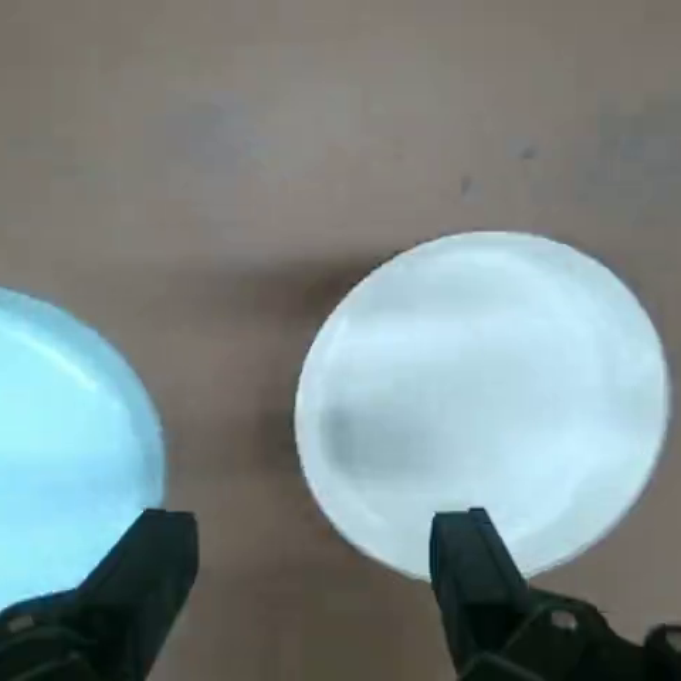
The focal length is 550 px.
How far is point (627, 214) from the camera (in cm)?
26.9
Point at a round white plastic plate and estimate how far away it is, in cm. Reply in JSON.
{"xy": [487, 372], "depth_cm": 28.4}
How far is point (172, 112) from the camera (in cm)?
25.4
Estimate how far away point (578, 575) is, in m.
0.318
